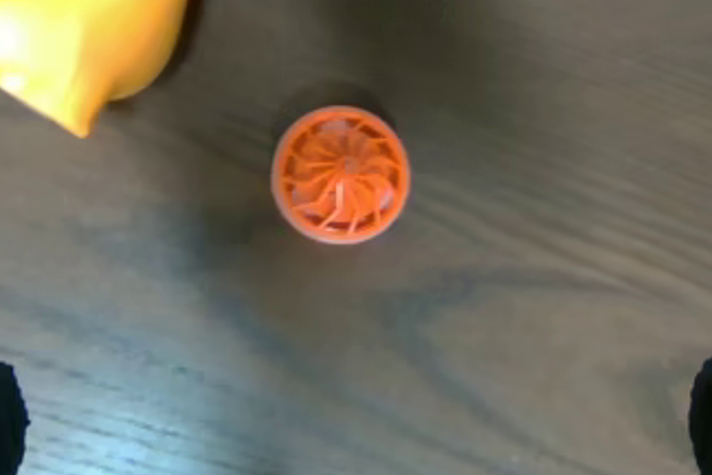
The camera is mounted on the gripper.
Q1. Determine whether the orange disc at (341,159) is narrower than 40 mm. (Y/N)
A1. N

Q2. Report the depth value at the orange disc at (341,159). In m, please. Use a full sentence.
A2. The depth of the orange disc at (341,159) is 0.264 m.

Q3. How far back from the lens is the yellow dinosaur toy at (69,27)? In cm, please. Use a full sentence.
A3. The yellow dinosaur toy at (69,27) has a depth from the camera of 22.4 cm.

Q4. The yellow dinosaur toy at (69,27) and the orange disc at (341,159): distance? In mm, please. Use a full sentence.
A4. The 3D distance between the yellow dinosaur toy at (69,27) and the orange disc at (341,159) comes to 103 mm.

